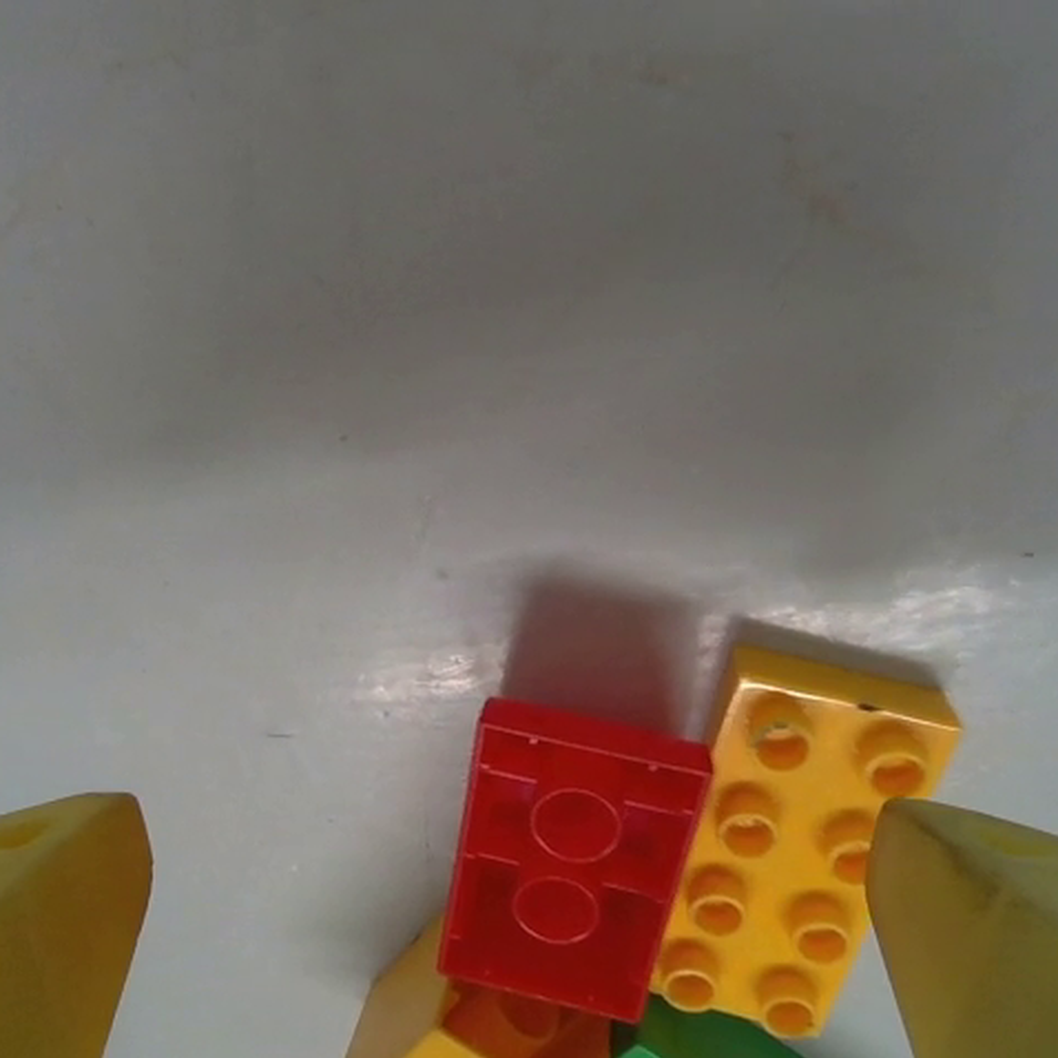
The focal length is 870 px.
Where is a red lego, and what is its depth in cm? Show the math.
Pixel: (583, 806)
Edge pixels: (460, 832), (675, 885)
Span in the image = sqrt((675 - 460)^2 + (885 - 832)^2) = 221 px
Real span ≈ 3.1 cm
Depth = focal length * real span / span in the image = 870 * 3.1 / 221 = 12.2 cm
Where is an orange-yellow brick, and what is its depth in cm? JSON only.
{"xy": [815, 742], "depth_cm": 12.2}
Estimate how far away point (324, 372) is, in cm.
12.6
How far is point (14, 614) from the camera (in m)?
0.151
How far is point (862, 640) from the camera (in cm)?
12.7
